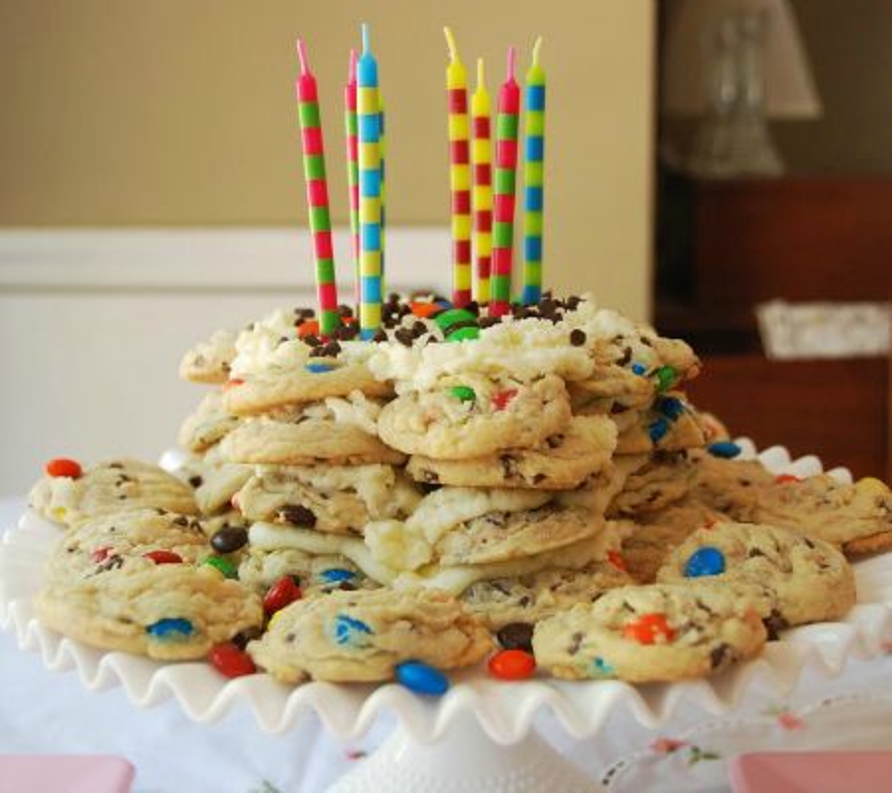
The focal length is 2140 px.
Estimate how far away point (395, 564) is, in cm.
48.6
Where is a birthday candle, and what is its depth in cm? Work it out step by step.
Pixel: (369, 189)
Opposite edges: (365, 26), (369, 336)
Size in pixels = √((369 - 365)² + (336 - 26)²) = 310 px
Real size ≈ 7.5 cm
Depth = focal length × real size / size in pixels = 2140 × 7.5 / 310 = 51.8 cm
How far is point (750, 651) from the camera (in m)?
0.441
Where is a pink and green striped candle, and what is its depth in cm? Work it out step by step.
Pixel: (318, 195)
Opposite edges: (300, 40), (330, 334)
Size in pixels = √((330 - 300)² + (334 - 40)²) = 296 px
Real size ≈ 7.3 cm
Depth = focal length × real size / size in pixels = 2140 × 7.3 / 296 = 52.8 cm
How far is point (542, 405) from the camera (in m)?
0.483
